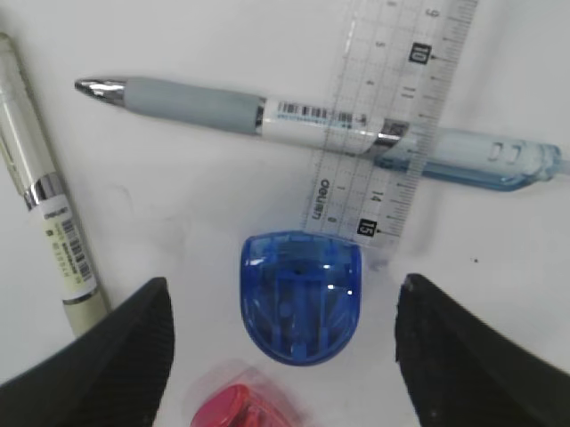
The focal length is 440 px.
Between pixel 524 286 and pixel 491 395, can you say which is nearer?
pixel 491 395

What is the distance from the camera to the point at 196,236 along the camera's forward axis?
14.6cm

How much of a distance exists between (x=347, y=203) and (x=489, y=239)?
0.049 metres

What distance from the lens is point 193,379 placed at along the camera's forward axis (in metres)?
0.162

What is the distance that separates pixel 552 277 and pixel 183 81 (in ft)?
0.428

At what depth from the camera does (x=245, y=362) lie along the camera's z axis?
0.158 m

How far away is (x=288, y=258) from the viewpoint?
0.131m

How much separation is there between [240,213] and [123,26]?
0.216 ft

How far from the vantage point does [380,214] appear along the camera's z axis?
0.128 metres

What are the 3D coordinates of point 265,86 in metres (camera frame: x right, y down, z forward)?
(-0.006, -0.033, 0.130)

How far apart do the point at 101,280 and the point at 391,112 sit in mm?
112

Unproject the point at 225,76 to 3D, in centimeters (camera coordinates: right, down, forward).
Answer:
(-1.8, -3.6, 13.0)

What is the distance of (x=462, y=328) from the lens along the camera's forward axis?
0.088 meters

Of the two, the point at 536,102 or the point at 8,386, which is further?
the point at 536,102

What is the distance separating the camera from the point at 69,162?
14.3 cm

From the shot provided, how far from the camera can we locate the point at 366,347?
0.152 metres

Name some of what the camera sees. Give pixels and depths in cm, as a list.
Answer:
- blue pencil sharpener (302,296): 13.2 cm
